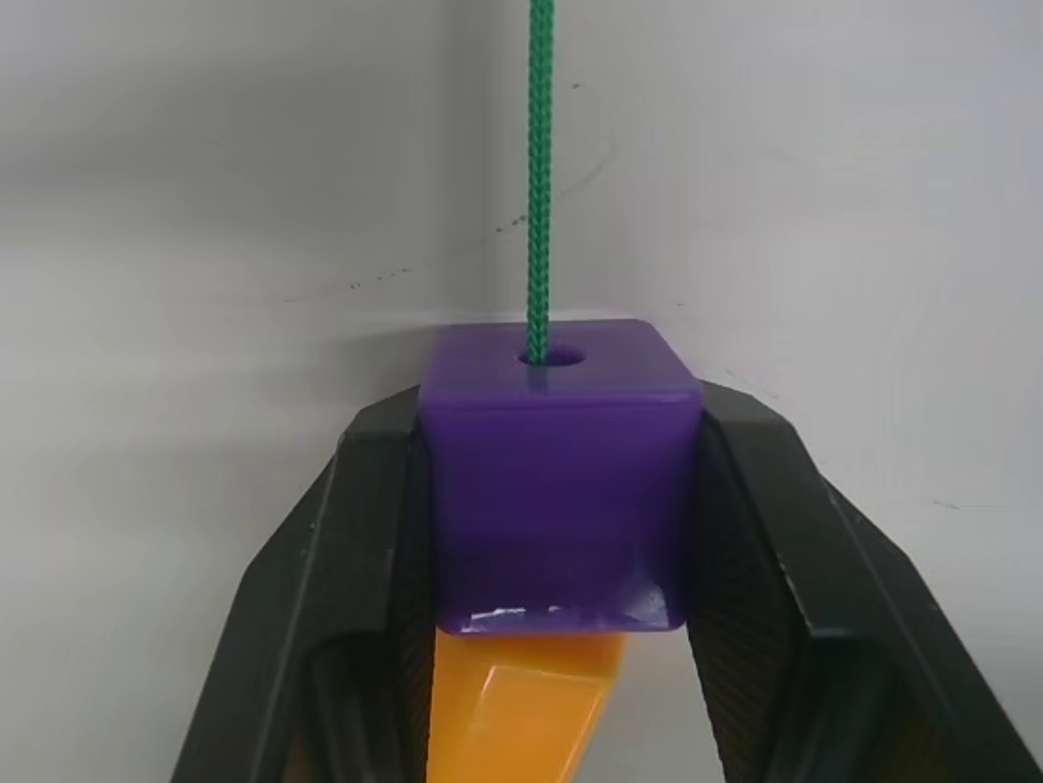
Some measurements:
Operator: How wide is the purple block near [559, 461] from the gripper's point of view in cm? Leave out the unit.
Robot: 2.7
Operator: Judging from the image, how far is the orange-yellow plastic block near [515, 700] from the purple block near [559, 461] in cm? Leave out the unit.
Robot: 3.6
